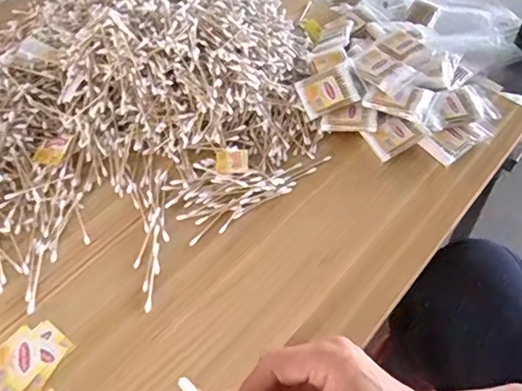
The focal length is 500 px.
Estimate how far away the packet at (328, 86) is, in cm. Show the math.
Opposite edges: (301, 103), (354, 80)
Physical size ≈ 7.9 cm
Apparent size = √((354 - 301)² + (103 - 80)²) = 58 px
Distance = focal length · physical size / apparent size = 500 · 7.9 / 58 = 68.1 cm
